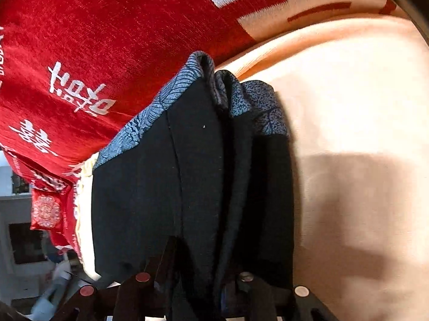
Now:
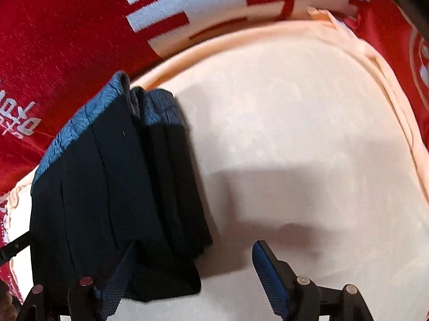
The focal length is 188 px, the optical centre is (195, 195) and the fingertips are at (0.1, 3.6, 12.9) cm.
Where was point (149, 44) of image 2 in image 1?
[239, 22]
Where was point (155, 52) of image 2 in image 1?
[247, 33]
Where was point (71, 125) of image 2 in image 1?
[145, 109]
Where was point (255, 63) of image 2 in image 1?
[366, 59]
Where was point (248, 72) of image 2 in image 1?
[359, 69]
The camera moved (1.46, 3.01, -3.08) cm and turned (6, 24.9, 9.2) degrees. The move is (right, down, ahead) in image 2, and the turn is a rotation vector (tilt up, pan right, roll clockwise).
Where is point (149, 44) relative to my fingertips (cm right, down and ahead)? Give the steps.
Same point in image 1: (239, 22)
Lens distortion: too large to triangulate
Depth ≈ 15.4 cm
Right of the camera ≈ -5.1 cm
Down from the camera ≈ -17.0 cm
Offset = (right, down, depth) - fingertips = (-5.1, -17.0, 15.4) - (0.1, 3.6, 12.9) = (-5.2, -20.6, 2.5) cm
Would the fingertips close on that exact spot? no
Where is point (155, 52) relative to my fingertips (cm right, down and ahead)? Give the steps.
Same point in image 1: (247, 33)
Lens distortion: too large to triangulate
Depth ≈ 17.0 cm
Right of the camera ≈ -4.7 cm
Down from the camera ≈ -16.9 cm
Offset = (right, down, depth) - fingertips = (-4.7, -16.9, 17.0) - (0.1, 3.6, 12.9) = (-4.8, -20.5, 4.1) cm
Would the fingertips close on that exact spot? no
